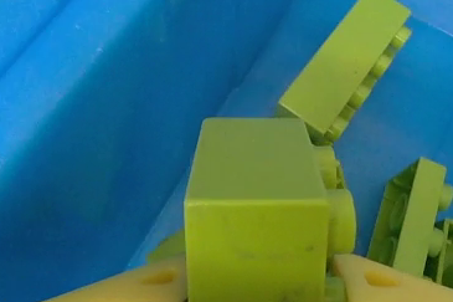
If you subtract the horizontal image position of the lime green lego located at (253,239) from that of the divider located at (116,40), measured from the left edge, is the result positive?
Answer: no
If the camera pans left, does the divider located at (116,40) leave the frame later or earlier than whatever is at the centre right now?
Answer: later
